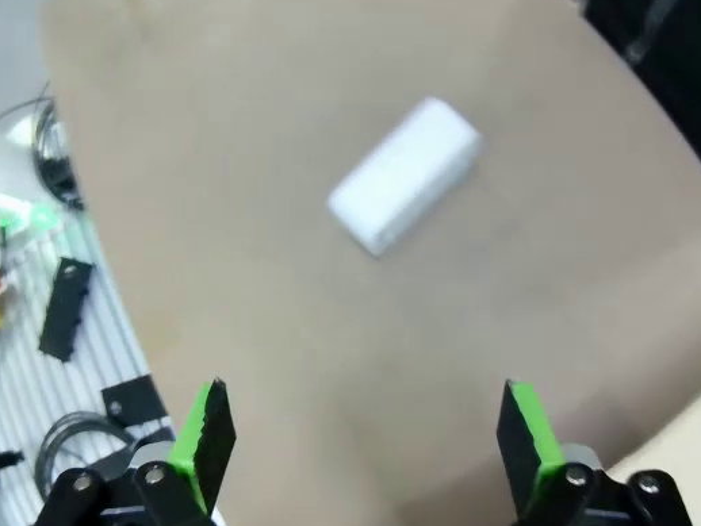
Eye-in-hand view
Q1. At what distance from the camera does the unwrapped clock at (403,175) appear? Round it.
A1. Roughly 15 inches.

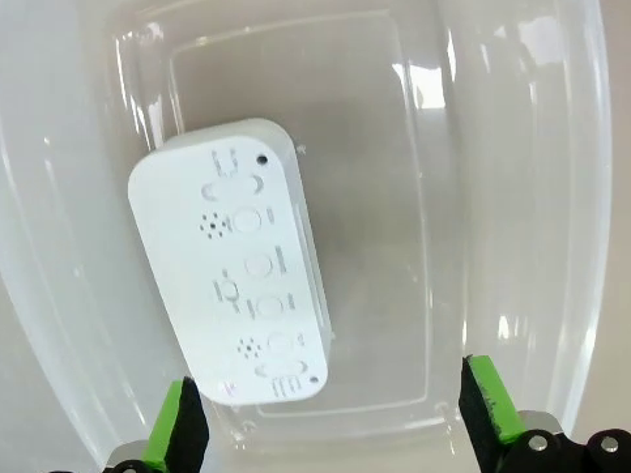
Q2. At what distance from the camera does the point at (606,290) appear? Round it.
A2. Roughly 10 inches.

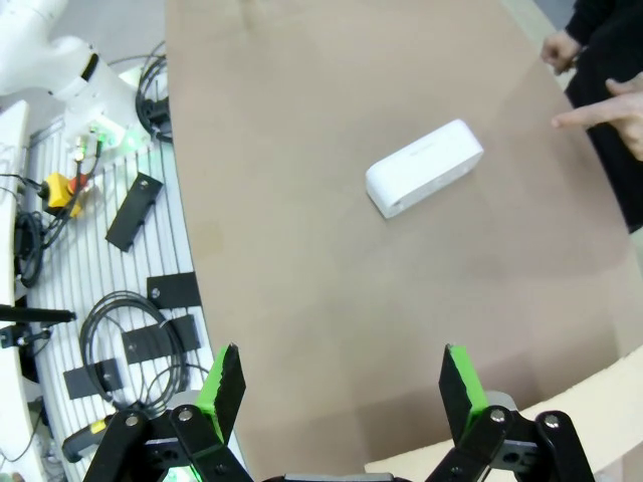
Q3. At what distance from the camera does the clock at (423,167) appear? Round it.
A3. Roughly 15 inches.

